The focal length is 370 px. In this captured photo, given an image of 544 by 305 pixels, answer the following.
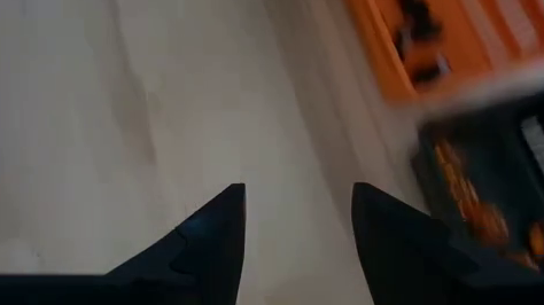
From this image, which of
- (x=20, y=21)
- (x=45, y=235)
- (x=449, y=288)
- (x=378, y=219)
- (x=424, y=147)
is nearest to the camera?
(x=449, y=288)

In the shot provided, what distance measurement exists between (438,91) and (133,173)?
0.208 metres

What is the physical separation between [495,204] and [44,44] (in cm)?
35.6

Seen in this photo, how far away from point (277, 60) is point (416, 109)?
0.113m

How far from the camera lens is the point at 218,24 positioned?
0.956 ft

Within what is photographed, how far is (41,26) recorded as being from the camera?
0.282 metres

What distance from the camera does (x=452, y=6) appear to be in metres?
0.304

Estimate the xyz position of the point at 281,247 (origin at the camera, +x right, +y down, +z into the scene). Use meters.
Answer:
(0.006, 0.064, 0.256)

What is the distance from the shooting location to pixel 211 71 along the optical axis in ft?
0.925

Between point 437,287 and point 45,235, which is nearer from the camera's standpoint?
point 437,287

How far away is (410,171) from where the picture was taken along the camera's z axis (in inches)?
10.77

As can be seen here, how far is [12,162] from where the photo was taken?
257mm

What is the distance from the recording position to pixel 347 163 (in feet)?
0.893

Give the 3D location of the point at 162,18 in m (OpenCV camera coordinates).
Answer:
(-0.088, -0.107, 0.290)

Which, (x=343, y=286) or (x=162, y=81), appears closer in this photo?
(x=343, y=286)

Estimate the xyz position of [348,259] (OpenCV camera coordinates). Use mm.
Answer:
(51, 72, 257)

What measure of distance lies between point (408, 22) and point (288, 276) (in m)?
0.216

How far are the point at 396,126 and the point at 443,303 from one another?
0.231m

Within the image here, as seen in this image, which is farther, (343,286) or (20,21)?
(20,21)

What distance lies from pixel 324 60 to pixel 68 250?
22.8 cm

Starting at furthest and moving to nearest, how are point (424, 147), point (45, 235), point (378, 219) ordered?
point (45, 235) > point (424, 147) > point (378, 219)

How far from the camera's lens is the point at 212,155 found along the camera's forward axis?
0.267m

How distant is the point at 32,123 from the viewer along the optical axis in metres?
0.264
